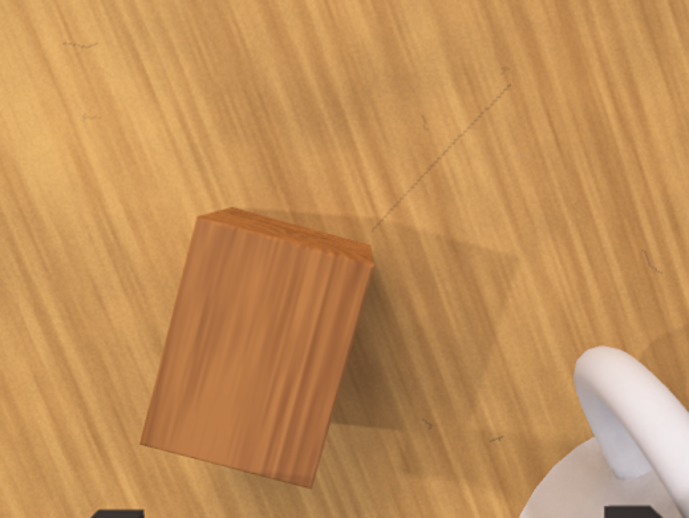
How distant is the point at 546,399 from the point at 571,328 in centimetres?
1.9

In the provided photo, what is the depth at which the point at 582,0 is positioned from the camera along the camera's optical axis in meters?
0.176

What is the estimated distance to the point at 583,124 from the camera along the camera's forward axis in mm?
179

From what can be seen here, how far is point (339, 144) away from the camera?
7.12 inches

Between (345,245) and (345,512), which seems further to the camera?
(345,512)

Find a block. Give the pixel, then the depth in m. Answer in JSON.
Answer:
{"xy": [258, 344], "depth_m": 0.145}

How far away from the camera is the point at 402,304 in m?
0.185

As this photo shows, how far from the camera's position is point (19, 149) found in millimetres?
182

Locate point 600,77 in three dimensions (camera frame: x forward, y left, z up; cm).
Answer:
(17.8, -6.3, 4.4)

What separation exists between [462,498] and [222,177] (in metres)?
0.103

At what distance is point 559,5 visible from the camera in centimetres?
17.6

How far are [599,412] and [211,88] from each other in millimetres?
117

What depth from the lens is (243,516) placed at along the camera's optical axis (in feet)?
0.631

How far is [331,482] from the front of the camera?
0.626 ft

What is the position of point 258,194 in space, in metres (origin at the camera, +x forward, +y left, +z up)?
(0.183, 0.021, 0.016)

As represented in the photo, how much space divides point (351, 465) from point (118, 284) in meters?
0.075
